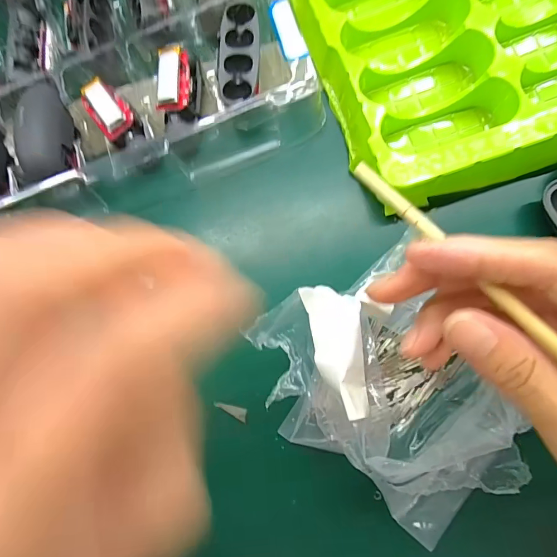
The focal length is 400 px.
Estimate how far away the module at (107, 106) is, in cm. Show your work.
Edges: (88, 83), (126, 133)
Physical size ≈ 3.8 cm
Size in the image = sqrt((126 - 88)^2 + (133 - 83)^2) = 63 px
Distance = focal length * physical size / size in the image = 400 * 3.8 / 63 = 24.1 cm
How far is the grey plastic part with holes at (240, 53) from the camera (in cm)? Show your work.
Edges: (240, 2), (235, 103)
Physical size ≈ 5.9 cm
Size in the image = sqrt((240 - 235)^2 + (103 - 2)^2) = 101 px
Distance = focal length * physical size / size in the image = 400 * 5.9 / 101 = 23.4 cm
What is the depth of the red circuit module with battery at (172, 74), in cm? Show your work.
Edges: (175, 45), (174, 111)
Physical size ≈ 3.9 cm
Size in the image = sqrt((175 - 174)^2 + (111 - 45)^2) = 66 px
Distance = focal length * physical size / size in the image = 400 * 3.9 / 66 = 23.6 cm
